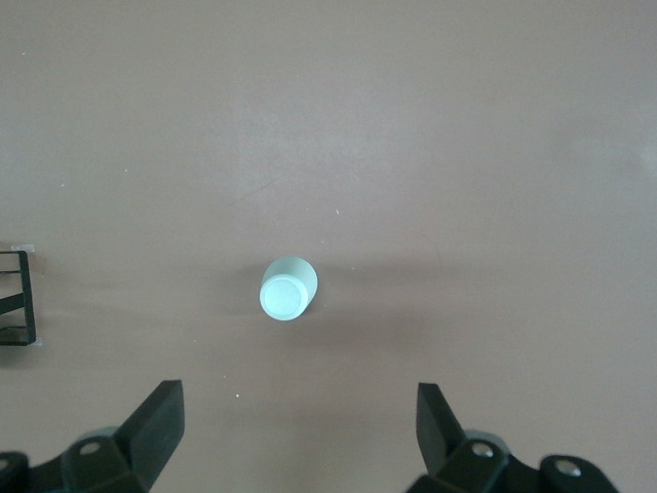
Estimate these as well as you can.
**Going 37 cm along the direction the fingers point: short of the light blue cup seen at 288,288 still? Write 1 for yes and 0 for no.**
0

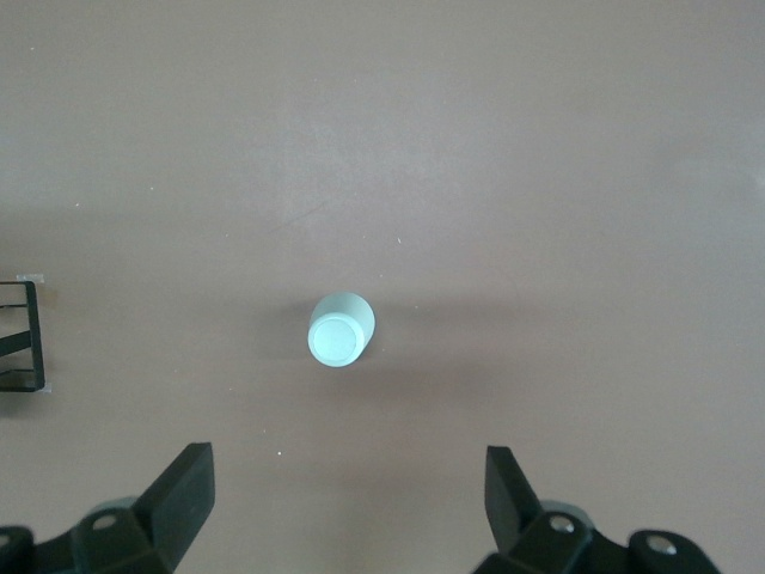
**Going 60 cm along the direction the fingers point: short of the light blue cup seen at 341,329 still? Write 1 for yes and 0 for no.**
0

